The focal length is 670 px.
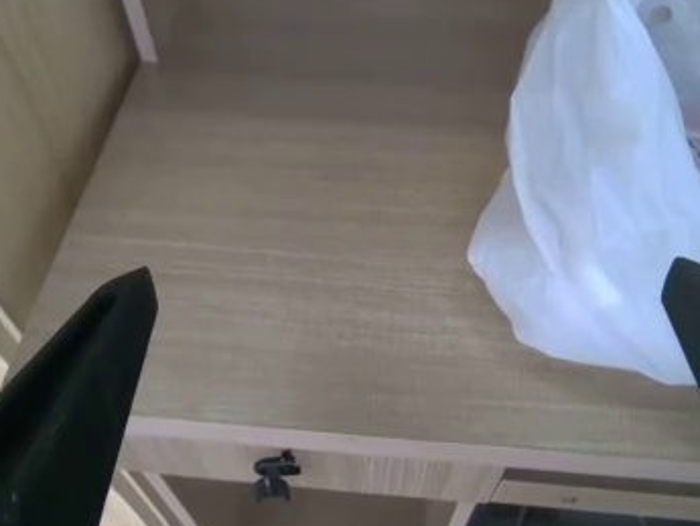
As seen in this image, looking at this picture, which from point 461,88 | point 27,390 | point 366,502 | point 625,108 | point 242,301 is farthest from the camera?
point 366,502

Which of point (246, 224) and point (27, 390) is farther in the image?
point (246, 224)

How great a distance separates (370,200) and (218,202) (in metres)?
0.11

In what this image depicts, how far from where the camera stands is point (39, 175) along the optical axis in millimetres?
463

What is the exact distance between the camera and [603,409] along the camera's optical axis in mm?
383

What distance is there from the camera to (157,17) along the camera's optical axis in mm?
561

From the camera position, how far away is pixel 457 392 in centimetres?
38.5

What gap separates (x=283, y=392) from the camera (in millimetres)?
382

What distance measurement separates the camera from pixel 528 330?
38.4 centimetres

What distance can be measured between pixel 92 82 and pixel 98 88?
0.034 feet

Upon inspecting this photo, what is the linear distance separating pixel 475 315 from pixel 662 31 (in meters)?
0.28

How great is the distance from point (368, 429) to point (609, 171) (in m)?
0.19

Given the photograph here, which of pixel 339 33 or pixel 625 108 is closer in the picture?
pixel 625 108

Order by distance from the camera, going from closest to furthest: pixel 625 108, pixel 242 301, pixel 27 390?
pixel 27 390, pixel 625 108, pixel 242 301

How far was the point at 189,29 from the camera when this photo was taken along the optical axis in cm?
59.9

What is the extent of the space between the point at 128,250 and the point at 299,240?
116 millimetres

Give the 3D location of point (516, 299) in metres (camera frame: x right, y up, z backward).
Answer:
(0.095, -0.022, -0.380)

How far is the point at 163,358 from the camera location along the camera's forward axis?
0.40 m

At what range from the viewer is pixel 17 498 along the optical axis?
7.5cm

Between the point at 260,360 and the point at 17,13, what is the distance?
26.6cm

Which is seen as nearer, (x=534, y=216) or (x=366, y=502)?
(x=534, y=216)

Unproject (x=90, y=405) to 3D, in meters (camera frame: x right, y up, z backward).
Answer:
(-0.039, -0.021, -0.096)

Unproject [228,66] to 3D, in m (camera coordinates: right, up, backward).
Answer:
(-0.105, 0.166, -0.568)
